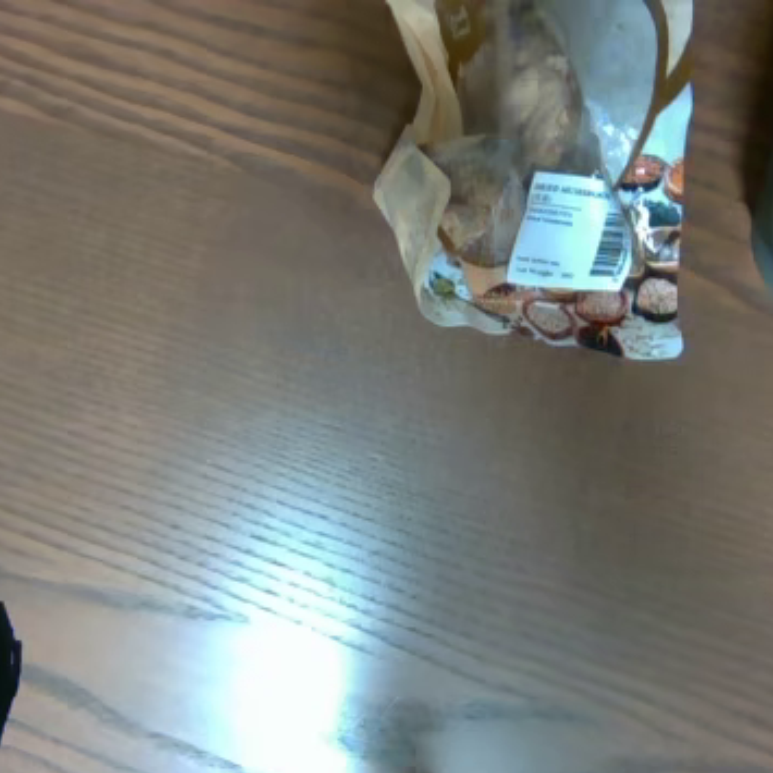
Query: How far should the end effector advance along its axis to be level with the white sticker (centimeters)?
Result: Roughly 18.3 cm
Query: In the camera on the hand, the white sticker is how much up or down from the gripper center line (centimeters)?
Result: Up by 0.4 cm
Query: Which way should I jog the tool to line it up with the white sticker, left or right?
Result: Right
